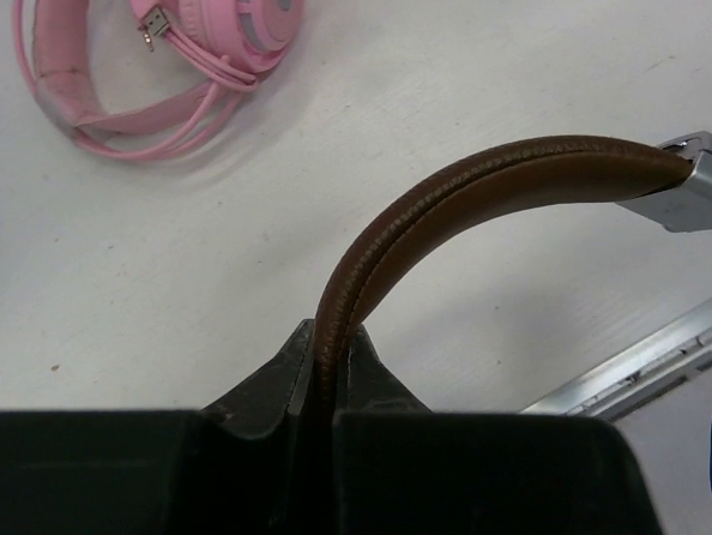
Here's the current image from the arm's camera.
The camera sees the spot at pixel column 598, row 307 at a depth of 32.6 centimetres.
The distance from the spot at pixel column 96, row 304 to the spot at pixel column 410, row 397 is 35.2 centimetres.
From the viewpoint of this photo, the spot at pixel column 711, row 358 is 31.6 centimetres away.
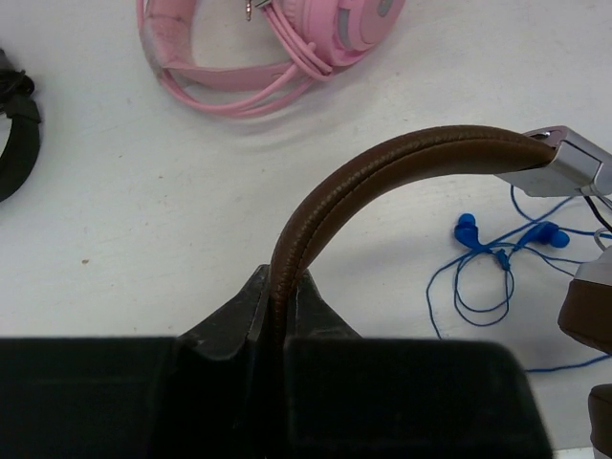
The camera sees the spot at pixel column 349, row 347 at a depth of 3.4 centimetres.
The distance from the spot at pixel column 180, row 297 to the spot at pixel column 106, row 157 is 15.0 centimetres.
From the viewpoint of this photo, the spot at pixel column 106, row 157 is 34.6 centimetres away.
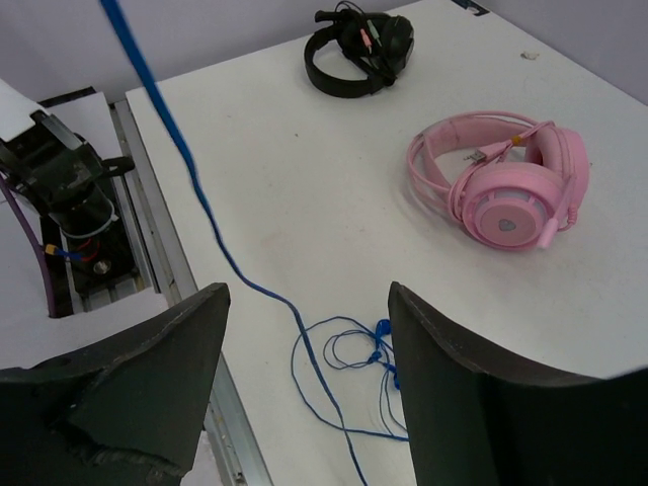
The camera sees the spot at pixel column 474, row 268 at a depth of 44.8 centimetres.
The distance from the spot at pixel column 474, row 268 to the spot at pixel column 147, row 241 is 39.8 centimetres.
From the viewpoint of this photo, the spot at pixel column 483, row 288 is 43.3 centimetres away.
